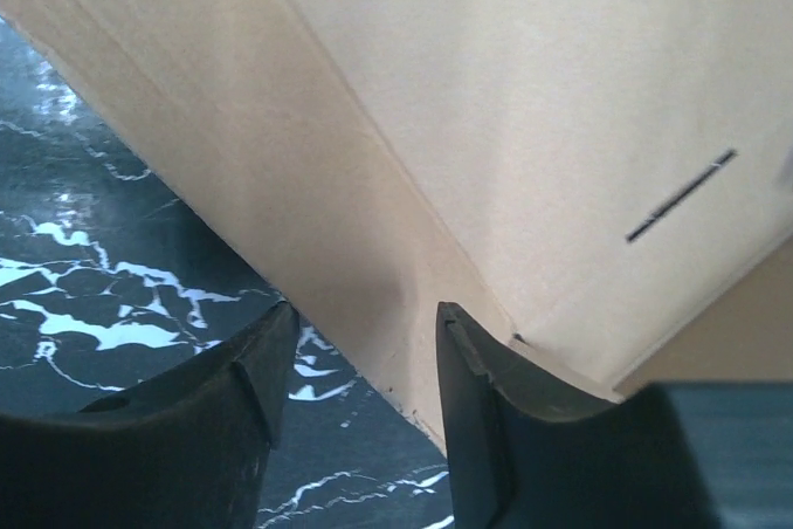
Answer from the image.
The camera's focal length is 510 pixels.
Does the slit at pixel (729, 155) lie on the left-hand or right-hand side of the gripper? Right, as far as I can tell.
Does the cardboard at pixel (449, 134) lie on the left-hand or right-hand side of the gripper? Right, as far as I can tell.
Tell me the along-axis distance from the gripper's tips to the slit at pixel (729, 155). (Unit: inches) The slit at pixel (729, 155) is 3.4 inches ahead.
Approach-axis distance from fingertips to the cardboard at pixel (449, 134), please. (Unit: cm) 5.5 centimetres more.
